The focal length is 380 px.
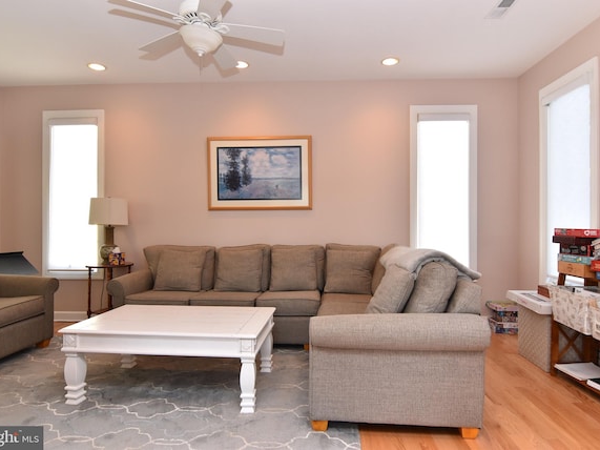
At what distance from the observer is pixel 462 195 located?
13.5ft

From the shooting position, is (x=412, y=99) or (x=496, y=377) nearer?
(x=496, y=377)

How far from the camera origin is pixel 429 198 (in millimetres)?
4155

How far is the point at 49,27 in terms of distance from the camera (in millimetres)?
3125

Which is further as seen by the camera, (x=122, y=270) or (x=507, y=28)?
(x=122, y=270)

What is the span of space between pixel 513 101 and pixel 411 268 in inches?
118

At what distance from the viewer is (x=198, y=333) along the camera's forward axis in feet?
7.61

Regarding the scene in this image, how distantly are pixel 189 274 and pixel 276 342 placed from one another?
1146 mm

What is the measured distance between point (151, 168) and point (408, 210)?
115 inches

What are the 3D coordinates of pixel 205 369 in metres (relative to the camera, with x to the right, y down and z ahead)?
(-0.73, 1.12, 2.98)

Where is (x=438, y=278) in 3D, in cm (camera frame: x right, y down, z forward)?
(78, 30, 213)

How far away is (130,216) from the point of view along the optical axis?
14.5ft

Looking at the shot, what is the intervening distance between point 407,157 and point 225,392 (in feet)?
9.82

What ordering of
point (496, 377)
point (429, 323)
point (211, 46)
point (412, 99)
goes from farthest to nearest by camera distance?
point (412, 99)
point (496, 377)
point (211, 46)
point (429, 323)

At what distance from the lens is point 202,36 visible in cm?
223

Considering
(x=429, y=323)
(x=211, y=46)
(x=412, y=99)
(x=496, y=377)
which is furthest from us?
(x=412, y=99)

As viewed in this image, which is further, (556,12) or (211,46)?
(556,12)

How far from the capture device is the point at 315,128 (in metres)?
4.26

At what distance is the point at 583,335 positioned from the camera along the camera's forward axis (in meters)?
2.86

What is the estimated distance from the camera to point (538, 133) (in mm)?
3706

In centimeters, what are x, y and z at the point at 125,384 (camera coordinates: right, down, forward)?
(-122, 112, 270)

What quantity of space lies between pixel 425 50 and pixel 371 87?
807 millimetres

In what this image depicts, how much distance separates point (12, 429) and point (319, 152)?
339 centimetres
